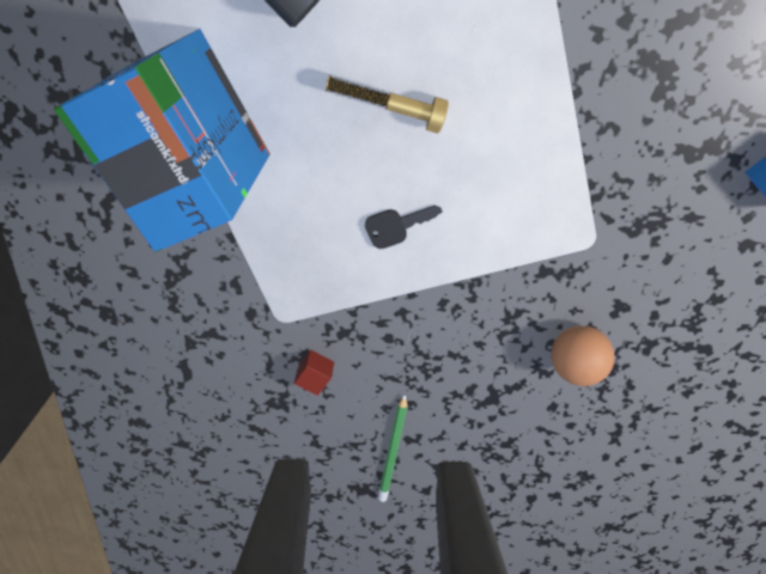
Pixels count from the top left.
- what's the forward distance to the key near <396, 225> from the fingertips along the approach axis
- 26 cm
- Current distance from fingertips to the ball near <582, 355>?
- 29 cm
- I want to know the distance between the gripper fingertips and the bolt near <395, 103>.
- 25 cm
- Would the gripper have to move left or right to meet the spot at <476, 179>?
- right
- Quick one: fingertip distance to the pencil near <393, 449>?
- 37 cm
